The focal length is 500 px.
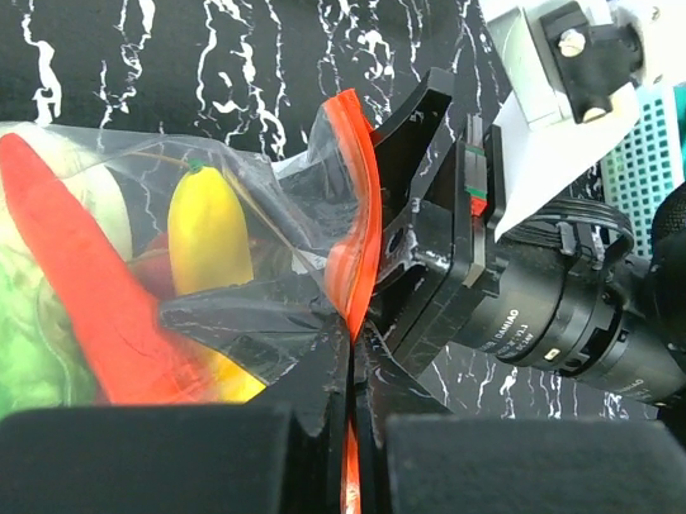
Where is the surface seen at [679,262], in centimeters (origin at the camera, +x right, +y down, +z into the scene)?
(11.0, 0.2, 15.6)

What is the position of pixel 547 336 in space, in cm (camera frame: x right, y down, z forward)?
(7.3, 2.8, 17.3)

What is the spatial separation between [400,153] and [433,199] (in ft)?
0.13

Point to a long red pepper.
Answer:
[74,277]

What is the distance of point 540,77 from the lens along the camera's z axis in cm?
11.8

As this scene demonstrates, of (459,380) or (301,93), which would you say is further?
(459,380)

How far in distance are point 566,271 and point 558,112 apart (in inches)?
2.75

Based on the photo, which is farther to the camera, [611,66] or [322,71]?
[322,71]

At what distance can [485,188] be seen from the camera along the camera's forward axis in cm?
14.8

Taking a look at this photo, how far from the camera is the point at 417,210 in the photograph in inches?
5.43

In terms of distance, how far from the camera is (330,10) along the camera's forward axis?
404 mm

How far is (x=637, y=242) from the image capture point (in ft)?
1.67

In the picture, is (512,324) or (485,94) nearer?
(512,324)

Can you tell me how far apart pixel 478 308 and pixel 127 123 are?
10.23 inches

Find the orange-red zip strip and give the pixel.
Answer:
[358, 228]

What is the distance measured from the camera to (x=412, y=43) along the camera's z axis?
17.47 inches

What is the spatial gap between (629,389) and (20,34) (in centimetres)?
36.8

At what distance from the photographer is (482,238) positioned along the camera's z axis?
0.14 m

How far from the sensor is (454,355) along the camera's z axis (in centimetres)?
43.2
